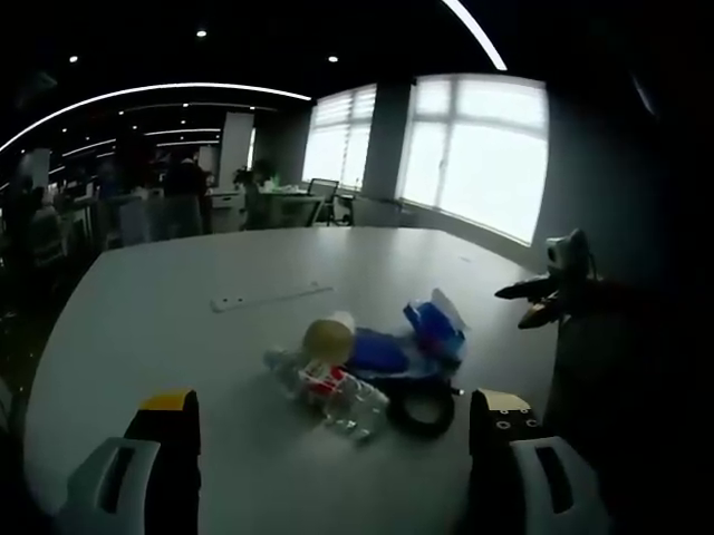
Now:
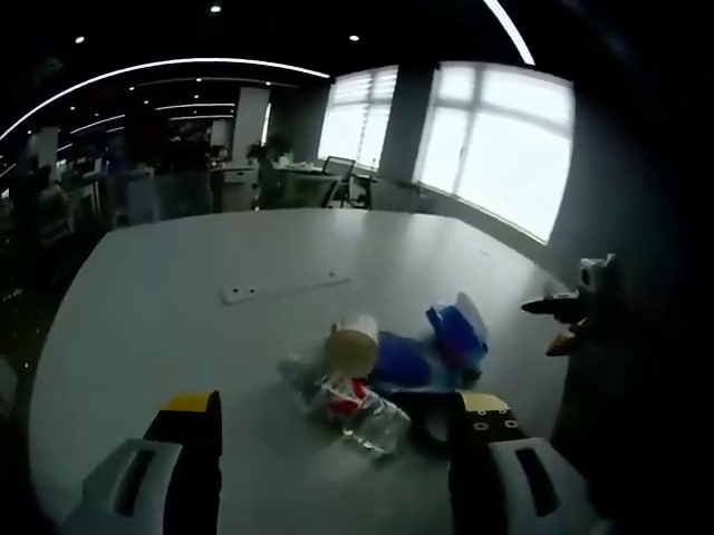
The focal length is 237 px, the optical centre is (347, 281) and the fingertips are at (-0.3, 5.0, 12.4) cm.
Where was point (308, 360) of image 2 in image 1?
[291, 351]
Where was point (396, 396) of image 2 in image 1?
[375, 380]
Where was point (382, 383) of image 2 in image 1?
[360, 371]
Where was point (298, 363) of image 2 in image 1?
[282, 355]
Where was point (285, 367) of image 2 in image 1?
[270, 358]
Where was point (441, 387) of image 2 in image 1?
[419, 372]
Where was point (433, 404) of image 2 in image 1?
[412, 387]
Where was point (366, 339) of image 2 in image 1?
[342, 329]
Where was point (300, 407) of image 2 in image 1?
[284, 393]
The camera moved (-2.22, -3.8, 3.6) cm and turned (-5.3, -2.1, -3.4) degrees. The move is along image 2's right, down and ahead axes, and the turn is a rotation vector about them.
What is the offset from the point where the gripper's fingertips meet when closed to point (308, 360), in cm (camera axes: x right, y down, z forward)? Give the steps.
Match in image 1: (291, 351)
Lens distortion: small
Corrected for the turn = (291, 351) rotated by (5.3, 2.1, 3.4) degrees = (298, 324)
Parallax in y = 324 − 360 = -36 px
Pixels from centre = 324 − 281 = 43 px
Depth = (focal length × move down − pixels from centre × move ahead) / parallax = (237 × (-3.8) − 43 × 3.6) / (-36) = (-900.6 − 154.8) / (-36) = -1055.4 / (-36) = 29.3 cm
Right of the camera ≈ -5.0 cm
Down from the camera ≈ 10.2 cm
Offset = (right, down, depth) − fingertips = (-5.0, 10.2, 29.3) − (-0.3, 5.0, 12.4) = (-4.7, 5.2, 16.9) cm
If I closed now, would that point be between the fingertips? no
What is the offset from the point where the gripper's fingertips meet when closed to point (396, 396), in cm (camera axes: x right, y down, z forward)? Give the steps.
Match in image 1: (375, 380)
Lens distortion: too large to triangulate
Depth by eye ≈ 29.5 cm
Right of the camera ≈ 6.9 cm
Down from the camera ≈ 15.8 cm
Offset = (right, down, depth) − fingertips = (6.9, 15.8, 29.5) − (-0.3, 5.0, 12.4) = (7.2, 10.8, 17.1) cm
If I closed now, would that point be between the fingertips? no
